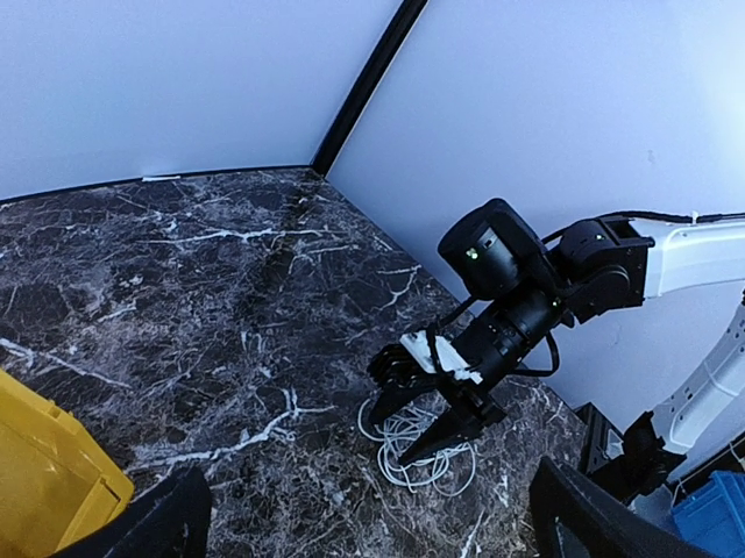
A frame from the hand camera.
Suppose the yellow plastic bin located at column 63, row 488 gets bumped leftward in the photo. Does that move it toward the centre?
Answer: no
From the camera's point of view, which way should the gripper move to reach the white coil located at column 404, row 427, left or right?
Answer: right
